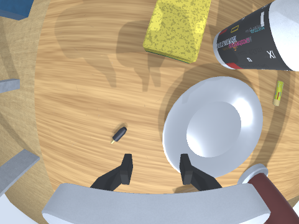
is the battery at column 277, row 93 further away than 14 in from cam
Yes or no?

No.

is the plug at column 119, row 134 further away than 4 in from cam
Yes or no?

Yes.

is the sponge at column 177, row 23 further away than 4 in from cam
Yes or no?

Yes.

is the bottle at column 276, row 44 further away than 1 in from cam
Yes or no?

Yes.

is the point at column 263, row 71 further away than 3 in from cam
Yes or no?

Yes.

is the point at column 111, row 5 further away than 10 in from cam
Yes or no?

No.

